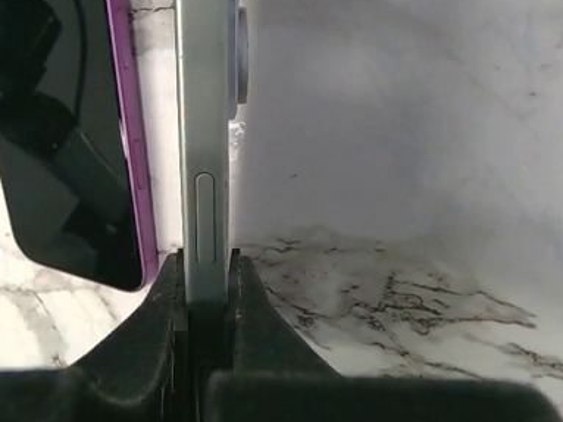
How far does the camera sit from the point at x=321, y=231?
17.3 centimeters
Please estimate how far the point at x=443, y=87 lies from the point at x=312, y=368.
8.8 centimeters
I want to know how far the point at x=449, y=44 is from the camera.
13.8 centimeters
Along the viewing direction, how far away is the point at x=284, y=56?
15.7 centimeters
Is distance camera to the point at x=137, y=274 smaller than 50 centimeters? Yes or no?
Yes
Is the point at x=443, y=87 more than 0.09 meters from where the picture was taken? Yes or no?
Yes
